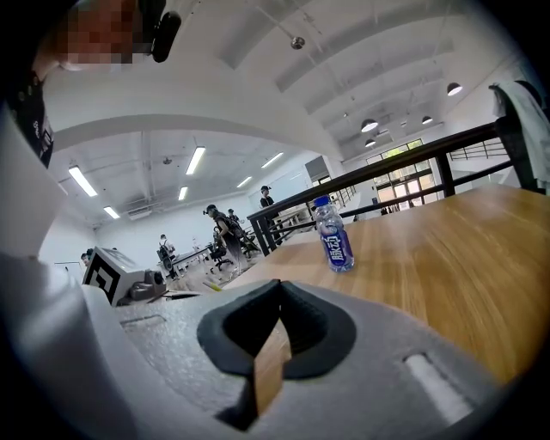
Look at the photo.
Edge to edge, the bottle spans 64 mm.
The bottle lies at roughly 298 mm from the camera.
